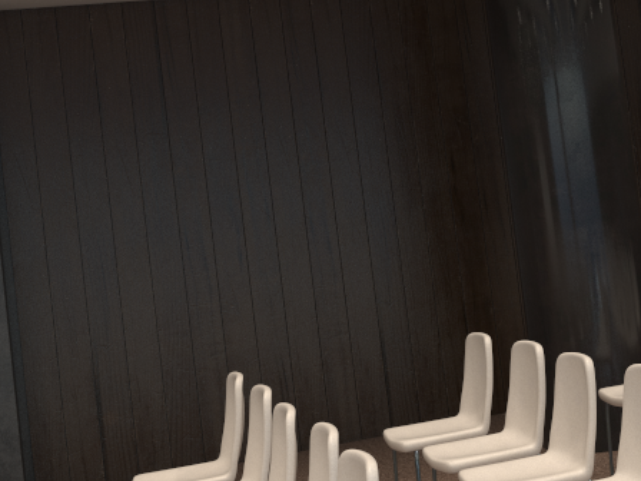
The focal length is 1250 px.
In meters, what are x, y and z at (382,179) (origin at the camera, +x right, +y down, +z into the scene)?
(0.44, -0.43, 8.86)

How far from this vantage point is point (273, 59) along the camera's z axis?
869cm

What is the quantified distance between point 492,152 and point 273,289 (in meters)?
1.86

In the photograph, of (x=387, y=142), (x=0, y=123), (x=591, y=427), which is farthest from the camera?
(x=387, y=142)

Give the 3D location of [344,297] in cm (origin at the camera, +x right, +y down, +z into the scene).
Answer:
(17, 39, 880)

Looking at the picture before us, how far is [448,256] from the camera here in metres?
8.96

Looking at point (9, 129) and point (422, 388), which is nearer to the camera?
point (9, 129)

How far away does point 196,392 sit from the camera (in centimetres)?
860

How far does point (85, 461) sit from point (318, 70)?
300 cm

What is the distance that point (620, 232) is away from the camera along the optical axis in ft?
24.1

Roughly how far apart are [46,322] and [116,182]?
3.28 ft

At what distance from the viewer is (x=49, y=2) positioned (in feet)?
26.9

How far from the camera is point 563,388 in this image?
5.32m

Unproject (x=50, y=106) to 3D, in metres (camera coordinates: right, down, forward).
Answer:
(-1.76, -0.89, 8.39)

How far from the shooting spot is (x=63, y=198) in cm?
841

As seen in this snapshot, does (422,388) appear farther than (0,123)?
Yes

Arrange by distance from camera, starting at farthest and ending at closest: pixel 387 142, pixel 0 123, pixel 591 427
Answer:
pixel 387 142, pixel 0 123, pixel 591 427

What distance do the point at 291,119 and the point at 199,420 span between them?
210cm

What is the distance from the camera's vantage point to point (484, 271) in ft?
29.6

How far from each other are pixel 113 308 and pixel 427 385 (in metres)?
2.22

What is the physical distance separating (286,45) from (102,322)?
2.23 metres

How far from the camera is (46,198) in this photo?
8.39m
